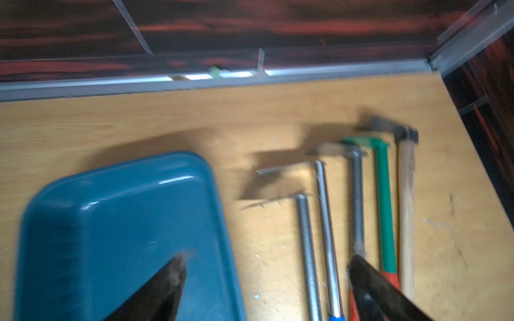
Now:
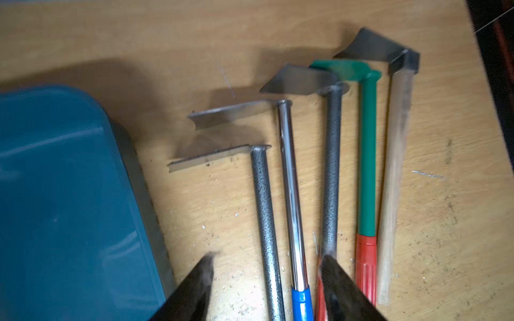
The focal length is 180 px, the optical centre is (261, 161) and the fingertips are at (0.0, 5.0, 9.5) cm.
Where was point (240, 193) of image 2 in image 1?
[286, 230]
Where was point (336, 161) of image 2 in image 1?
[360, 208]
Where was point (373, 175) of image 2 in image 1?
[390, 221]
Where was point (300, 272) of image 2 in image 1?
[336, 300]
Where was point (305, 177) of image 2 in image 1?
[335, 219]
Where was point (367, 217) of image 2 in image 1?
[388, 256]
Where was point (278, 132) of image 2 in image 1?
[316, 184]
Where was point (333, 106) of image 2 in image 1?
[355, 166]
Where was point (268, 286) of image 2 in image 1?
[310, 311]
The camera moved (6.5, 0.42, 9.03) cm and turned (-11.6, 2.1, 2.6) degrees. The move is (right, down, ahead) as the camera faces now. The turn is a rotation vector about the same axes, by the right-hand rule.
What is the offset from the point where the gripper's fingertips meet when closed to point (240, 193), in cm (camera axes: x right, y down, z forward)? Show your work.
Same point in image 1: (286, 230)
Lens distortion: small
Without the rotation = (286, 230) rotated by (11.6, -2.1, -2.6) degrees = (280, 190)
Shift in x = 280 − 240 = 40 px
Pixels from centre = 280 − 261 = 19 px
Depth = (focal length × move right − pixels from centre × move ahead) ÷ shift = (180 × 6.5 − 19 × 9.03) ÷ 40 = (1170 − 171.57) ÷ 40 = 998.43 ÷ 40 = 25.0 cm
Right of the camera ≈ -2.9 cm
Down from the camera ≈ 4.2 cm
From the fingertips = (right, down, depth) − fingertips = (-2.9, 4.2, 25.0) − (0.0, 5.0, 9.5) = (-2.9, -0.8, 15.5) cm
Would closing now pinch that exact spot? no
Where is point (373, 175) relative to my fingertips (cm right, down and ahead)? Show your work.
Same point in image 1: (390, 221)
Lens distortion: small
Without the rotation = (390, 221) rotated by (11.6, -2.1, -2.6) degrees = (377, 176)
Shift in x = 377 − 373 = 4 px, too small to triangulate
Depth ≈ 25.7 cm
Right of the camera ≈ 16.0 cm
Down from the camera ≈ 1.8 cm
From the fingertips = (right, down, depth) − fingertips = (16.0, 1.8, 25.7) − (0.0, 5.0, 9.5) = (16.0, -3.2, 16.2) cm
Would closing now pinch that exact spot? no
